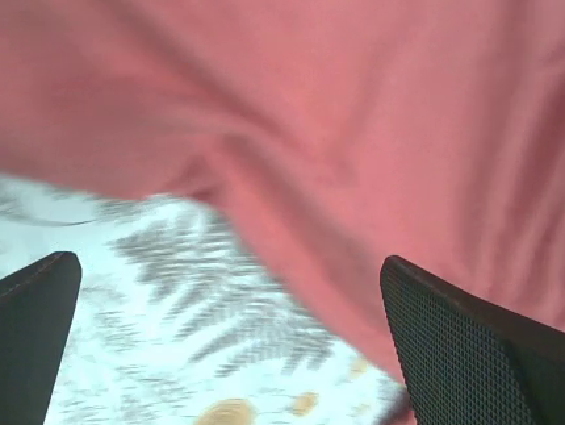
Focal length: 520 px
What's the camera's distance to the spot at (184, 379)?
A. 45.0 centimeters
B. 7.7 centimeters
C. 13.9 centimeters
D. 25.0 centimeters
D
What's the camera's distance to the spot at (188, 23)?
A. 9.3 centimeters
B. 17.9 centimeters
B
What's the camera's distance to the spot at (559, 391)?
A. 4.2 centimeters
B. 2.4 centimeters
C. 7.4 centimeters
C
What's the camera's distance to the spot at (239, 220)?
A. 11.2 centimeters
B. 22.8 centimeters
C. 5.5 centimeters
B
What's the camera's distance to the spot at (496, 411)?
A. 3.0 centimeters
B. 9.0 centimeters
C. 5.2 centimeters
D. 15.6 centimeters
B
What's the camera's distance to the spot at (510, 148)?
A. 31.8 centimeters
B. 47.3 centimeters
A
